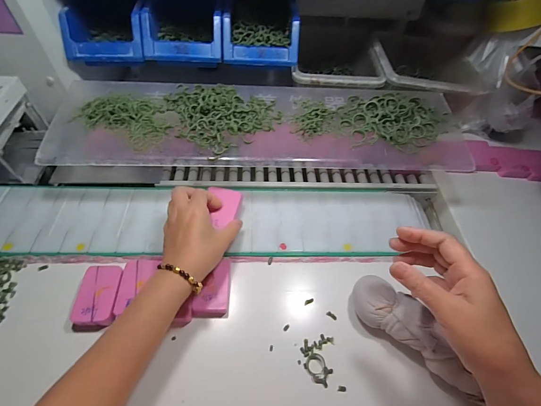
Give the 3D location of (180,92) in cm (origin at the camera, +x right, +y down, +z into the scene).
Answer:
(-13.8, -16.9, 45.0)

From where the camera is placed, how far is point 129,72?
2.220ft

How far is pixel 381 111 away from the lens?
445 millimetres

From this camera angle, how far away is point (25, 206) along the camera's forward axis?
454mm

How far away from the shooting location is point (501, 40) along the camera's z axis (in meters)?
0.53

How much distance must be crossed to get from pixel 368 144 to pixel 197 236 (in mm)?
279

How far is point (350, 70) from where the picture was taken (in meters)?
0.63

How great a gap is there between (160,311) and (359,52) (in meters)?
0.61

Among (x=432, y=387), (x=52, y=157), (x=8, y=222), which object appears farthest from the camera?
(x=8, y=222)

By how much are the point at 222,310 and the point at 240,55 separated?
39.5 cm

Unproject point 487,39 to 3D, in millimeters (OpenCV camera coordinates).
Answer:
(409, -308, 554)

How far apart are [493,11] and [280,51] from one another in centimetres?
38.9

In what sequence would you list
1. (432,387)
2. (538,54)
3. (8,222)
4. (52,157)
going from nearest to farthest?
1. (432,387)
2. (52,157)
3. (8,222)
4. (538,54)

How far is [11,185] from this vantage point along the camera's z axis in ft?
1.57

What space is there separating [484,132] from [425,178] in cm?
22.0

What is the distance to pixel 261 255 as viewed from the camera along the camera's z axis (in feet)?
1.41

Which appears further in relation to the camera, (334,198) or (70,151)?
(334,198)

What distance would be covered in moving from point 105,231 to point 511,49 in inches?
29.51

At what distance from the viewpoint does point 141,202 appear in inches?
18.13

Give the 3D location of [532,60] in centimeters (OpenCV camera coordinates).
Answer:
(46.9, -25.4, 52.5)

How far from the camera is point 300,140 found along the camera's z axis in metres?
0.43

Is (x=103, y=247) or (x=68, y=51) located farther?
(x=68, y=51)

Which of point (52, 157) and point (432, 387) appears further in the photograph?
point (52, 157)
